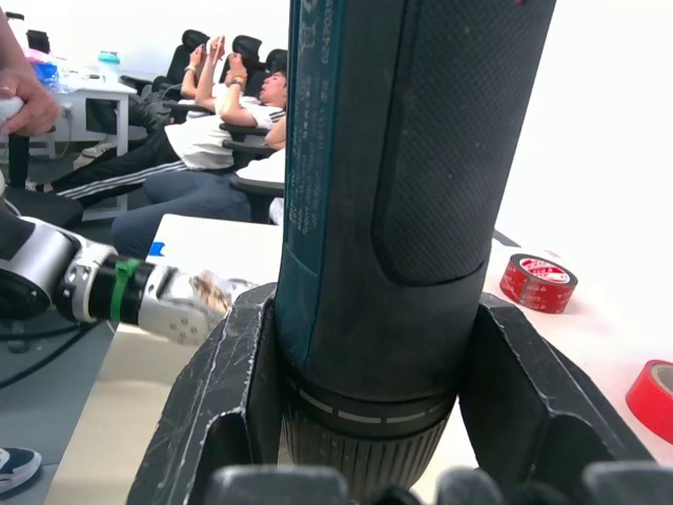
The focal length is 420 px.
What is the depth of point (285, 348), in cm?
7.4
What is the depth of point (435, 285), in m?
0.06
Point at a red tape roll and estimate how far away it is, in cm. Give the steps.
Pixel: (650, 394)
Endpoints: (649, 361), (649, 428)
Apparent size = 428 - 361 = 67 px
True size ~ 7.2 cm
Distance = focal length * true size / apparent size = 420 * 7.2 / 67 = 45.1 cm
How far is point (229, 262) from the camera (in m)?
0.58
